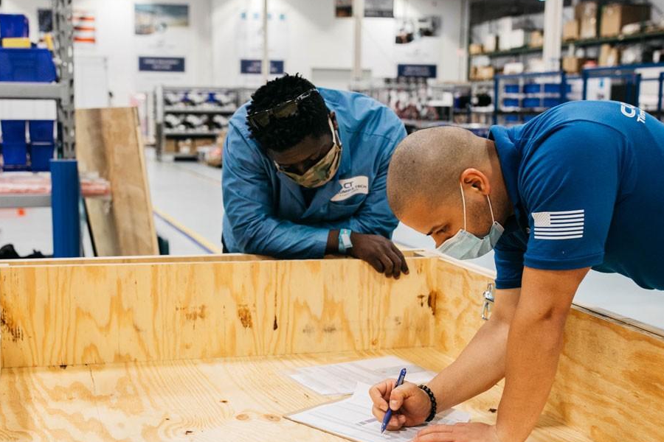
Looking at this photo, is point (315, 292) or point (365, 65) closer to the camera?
point (315, 292)

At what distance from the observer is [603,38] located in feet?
60.5

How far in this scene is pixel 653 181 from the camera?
146 centimetres

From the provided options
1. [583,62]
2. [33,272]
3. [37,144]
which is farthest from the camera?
[583,62]

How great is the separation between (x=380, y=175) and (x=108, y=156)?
2466mm

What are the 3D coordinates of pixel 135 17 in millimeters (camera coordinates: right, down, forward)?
(-5236, -5422, 21548)

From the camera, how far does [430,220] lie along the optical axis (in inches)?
60.5

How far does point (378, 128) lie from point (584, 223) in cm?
141

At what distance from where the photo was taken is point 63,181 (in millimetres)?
3826

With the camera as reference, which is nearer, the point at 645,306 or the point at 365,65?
the point at 645,306

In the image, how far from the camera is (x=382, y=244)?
2.34 meters

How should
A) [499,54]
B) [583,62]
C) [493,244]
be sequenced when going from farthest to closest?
[499,54]
[583,62]
[493,244]

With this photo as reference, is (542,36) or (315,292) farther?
(542,36)

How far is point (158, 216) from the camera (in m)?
9.14

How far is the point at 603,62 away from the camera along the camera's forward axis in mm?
17833

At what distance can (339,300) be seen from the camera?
2.30m

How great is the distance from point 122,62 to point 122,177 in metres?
18.1

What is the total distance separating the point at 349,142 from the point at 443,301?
0.63 m

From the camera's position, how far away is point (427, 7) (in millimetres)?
24660

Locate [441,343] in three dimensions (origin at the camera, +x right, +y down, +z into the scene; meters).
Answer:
(0.32, 0.36, 2.35)

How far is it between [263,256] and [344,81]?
21.9m

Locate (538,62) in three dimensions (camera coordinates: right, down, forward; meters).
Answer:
(4.20, -3.20, 16.56)

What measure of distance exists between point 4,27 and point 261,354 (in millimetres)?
2875
